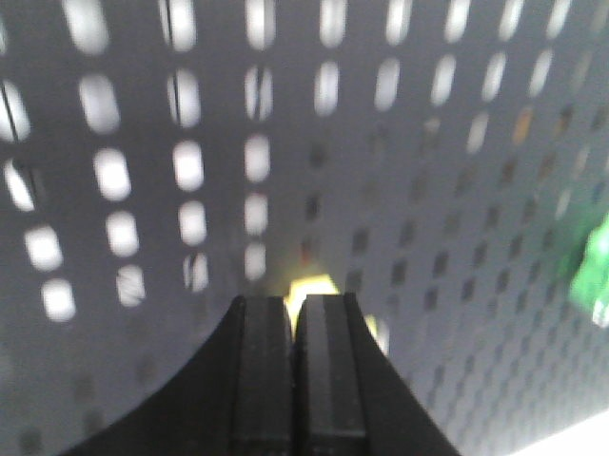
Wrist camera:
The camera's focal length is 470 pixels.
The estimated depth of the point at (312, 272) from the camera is 14.5 cm.
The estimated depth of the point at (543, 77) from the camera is 14.4 cm.
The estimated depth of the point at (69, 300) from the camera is 12.2 cm.
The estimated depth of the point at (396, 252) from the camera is 15.5 cm.
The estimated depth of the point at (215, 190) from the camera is 12.5 cm.
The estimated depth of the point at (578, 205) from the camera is 17.8 cm.
